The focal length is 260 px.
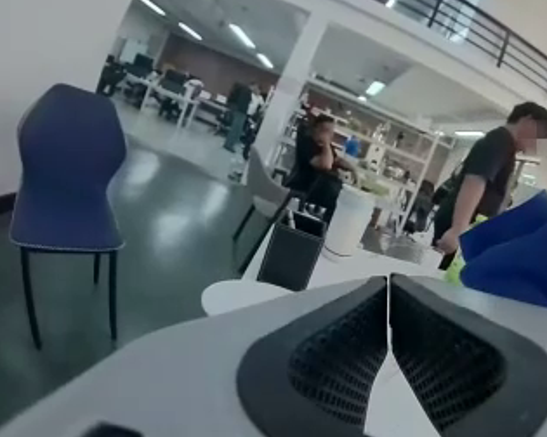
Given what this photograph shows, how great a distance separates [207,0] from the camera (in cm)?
404.6

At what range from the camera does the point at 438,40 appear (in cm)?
234.0

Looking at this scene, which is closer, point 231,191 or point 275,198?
point 275,198

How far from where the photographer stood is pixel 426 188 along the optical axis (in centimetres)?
336.7

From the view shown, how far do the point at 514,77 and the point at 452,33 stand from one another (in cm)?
126.5

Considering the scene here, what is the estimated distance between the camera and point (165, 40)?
7.010 metres

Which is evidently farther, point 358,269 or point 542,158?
point 542,158

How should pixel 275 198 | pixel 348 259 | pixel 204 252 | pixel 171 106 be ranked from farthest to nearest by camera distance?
pixel 171 106 → pixel 204 252 → pixel 275 198 → pixel 348 259

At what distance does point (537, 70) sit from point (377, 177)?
3412mm

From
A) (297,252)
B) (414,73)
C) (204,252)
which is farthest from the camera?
(414,73)

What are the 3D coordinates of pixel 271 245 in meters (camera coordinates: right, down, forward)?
(-0.004, 0.045, 0.467)

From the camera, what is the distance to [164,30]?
688.7 cm

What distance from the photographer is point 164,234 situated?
2015mm

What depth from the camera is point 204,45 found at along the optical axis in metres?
6.748

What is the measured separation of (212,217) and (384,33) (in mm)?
2897

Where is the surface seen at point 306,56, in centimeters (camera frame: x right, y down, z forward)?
(28.0, -193.1, 281.1)

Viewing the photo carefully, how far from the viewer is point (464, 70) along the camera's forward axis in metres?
2.441

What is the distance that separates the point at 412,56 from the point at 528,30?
8.203 feet

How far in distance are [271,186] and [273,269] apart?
1.161 m

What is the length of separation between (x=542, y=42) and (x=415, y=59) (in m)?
2.723

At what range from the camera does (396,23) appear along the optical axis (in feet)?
7.840

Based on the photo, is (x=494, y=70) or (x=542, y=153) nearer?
(x=494, y=70)

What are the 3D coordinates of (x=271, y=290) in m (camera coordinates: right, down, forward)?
(-0.006, 0.121, 0.469)
